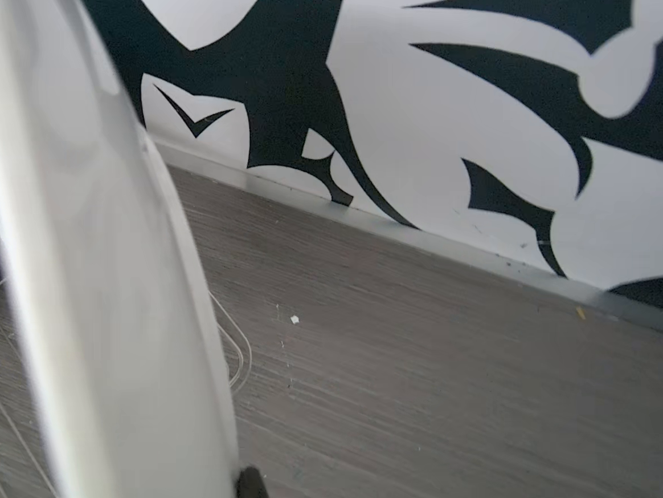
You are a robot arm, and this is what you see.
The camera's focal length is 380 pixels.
How far away does the spot at x=579, y=351 sit from the point where this was shot? Roughly is fine. Roughly 42 centimeters.
How far into the scene is the spot at x=262, y=162, counting from the camera? Roughly is fine. Roughly 42 centimeters.
Give me the range from the camera to the spot at x=527, y=328. Roughly is fine. Roughly 42 centimeters.
What distance separates the spot at x=267, y=373 from the camera? Roughly is fine. Roughly 33 centimeters.
Range to the spot at x=220, y=109? Roughly is fine. Roughly 37 centimeters.
How far back from the lens is the spot at x=407, y=494? Roughly is fine. Roughly 33 centimeters.
please estimate depth for the spot at x=537, y=478
Roughly is fine. Roughly 36 centimeters.
